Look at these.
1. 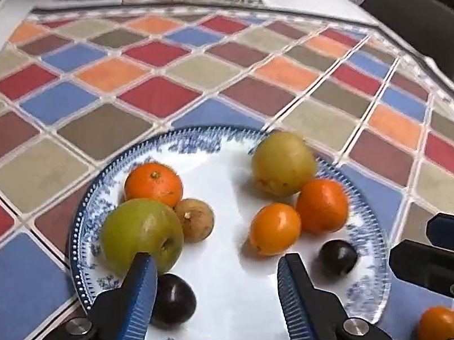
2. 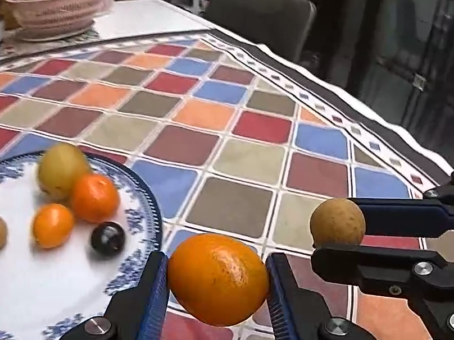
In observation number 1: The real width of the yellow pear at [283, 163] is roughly 2 inches.
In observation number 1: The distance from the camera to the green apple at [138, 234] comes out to 7 inches.
